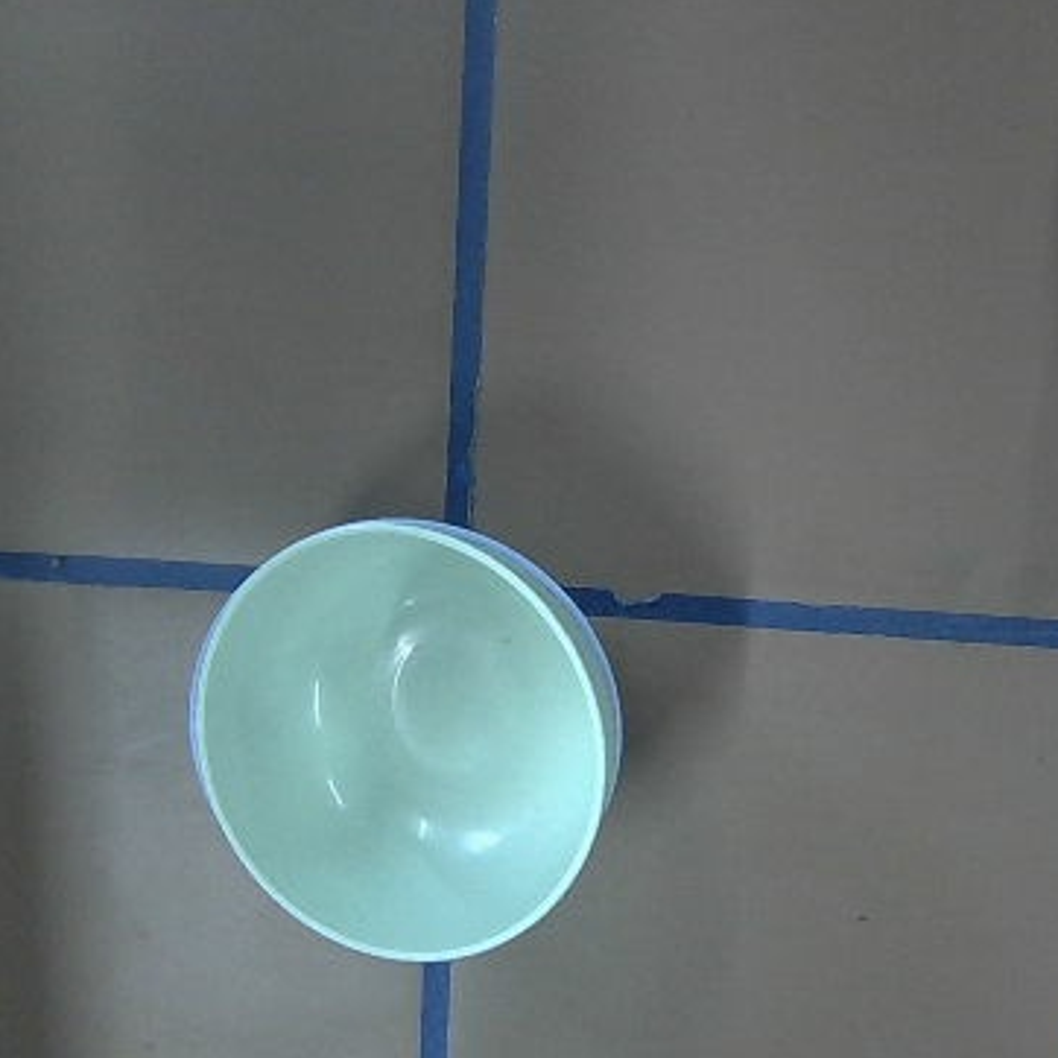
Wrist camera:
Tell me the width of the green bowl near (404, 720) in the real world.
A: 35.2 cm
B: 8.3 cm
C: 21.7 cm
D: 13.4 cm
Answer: D
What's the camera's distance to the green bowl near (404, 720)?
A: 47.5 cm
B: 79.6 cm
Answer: A
